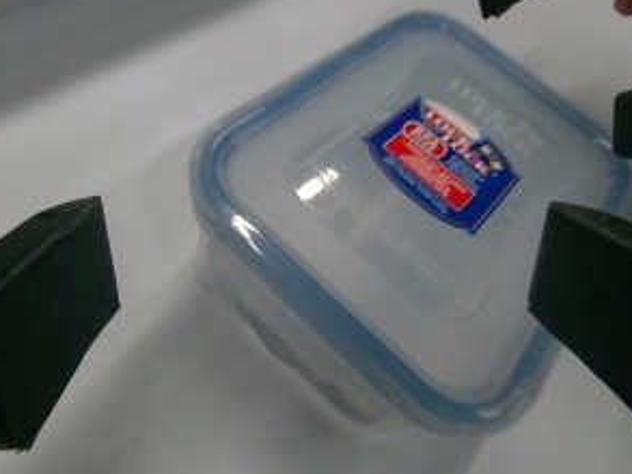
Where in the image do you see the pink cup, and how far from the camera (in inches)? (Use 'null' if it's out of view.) null
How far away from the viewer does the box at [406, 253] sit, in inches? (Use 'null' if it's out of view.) 4.1 inches
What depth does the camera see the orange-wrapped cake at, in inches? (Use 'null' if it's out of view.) null
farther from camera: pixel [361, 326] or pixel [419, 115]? Pixel [419, 115]
